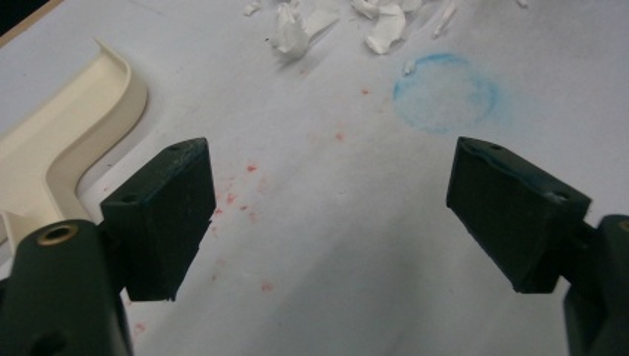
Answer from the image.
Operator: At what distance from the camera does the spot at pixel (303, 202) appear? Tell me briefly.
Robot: Its depth is about 14.2 centimetres.
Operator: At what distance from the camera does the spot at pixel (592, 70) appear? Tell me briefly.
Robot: Its depth is about 13.7 centimetres.
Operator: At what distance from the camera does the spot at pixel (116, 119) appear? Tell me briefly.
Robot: Its depth is about 18.6 centimetres.
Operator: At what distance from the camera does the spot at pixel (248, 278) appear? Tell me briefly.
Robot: Its depth is about 13.2 centimetres.
